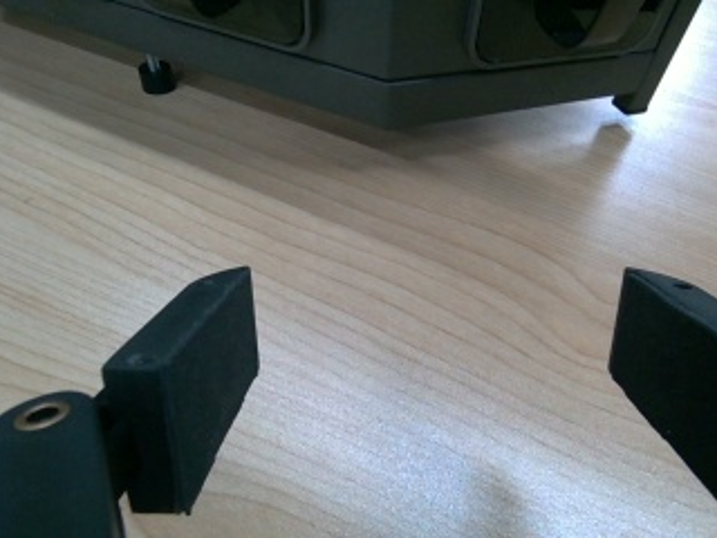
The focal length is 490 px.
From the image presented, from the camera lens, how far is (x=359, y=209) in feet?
0.56

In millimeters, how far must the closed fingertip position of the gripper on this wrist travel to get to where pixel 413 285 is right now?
38

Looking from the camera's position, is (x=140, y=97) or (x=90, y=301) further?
(x=140, y=97)

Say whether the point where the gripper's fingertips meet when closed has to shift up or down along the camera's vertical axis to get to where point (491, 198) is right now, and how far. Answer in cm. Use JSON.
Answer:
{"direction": "up", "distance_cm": 3.2}

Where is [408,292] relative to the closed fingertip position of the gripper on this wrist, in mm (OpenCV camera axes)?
(-1, 1, 36)

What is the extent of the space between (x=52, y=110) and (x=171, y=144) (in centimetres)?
5.6

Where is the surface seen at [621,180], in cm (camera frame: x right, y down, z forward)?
(10.2, -3.4, 18.1)

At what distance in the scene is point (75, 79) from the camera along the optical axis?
0.22 m

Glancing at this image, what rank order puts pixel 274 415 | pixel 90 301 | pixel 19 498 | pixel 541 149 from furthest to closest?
pixel 541 149
pixel 90 301
pixel 274 415
pixel 19 498

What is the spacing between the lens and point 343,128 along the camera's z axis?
200 millimetres

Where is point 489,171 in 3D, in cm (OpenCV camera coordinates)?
(5.0, -3.7, 18.4)

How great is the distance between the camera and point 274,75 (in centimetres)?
17.6

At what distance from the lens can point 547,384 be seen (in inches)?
5.03

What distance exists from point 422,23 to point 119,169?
0.389 feet

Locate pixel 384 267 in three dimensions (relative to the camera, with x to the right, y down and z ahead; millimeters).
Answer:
(8, 0, 154)

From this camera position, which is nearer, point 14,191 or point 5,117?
point 14,191

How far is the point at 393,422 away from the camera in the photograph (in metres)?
0.12

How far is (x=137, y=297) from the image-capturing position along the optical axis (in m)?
0.15

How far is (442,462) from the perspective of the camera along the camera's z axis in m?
0.12

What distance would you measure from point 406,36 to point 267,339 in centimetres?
9.9

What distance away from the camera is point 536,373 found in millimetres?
130

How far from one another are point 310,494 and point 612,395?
0.268ft

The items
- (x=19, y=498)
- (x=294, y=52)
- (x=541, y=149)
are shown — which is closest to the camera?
(x=19, y=498)

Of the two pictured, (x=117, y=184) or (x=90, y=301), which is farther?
(x=117, y=184)

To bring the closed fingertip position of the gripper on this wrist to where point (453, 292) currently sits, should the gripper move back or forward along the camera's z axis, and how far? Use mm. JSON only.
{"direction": "forward", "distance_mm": 36}

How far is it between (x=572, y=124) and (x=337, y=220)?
11.6cm

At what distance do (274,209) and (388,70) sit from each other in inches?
2.34
